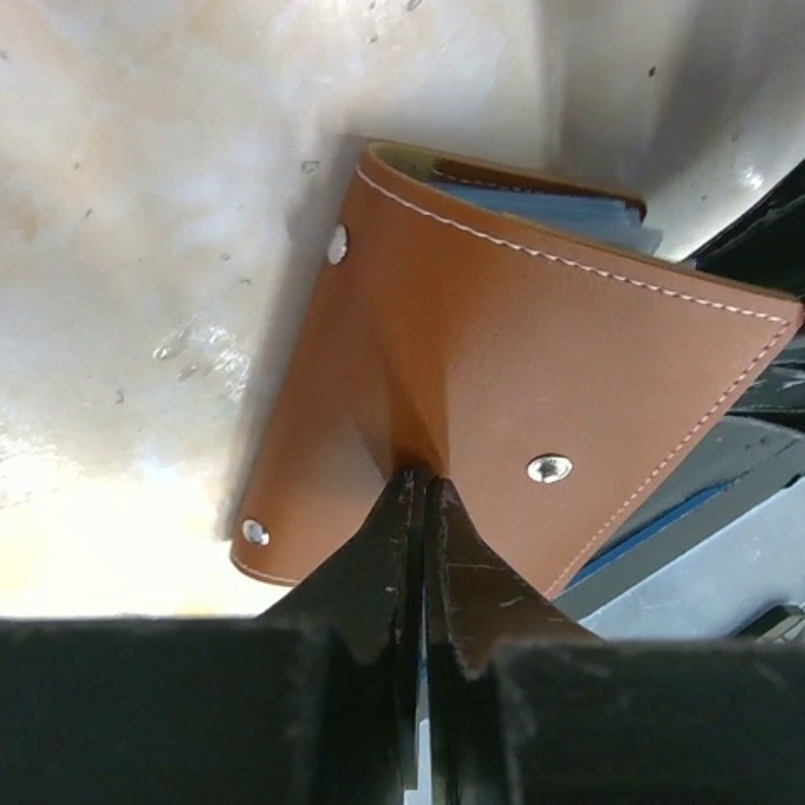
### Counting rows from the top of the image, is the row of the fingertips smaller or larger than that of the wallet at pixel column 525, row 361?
Larger

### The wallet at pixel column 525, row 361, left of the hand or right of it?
Right

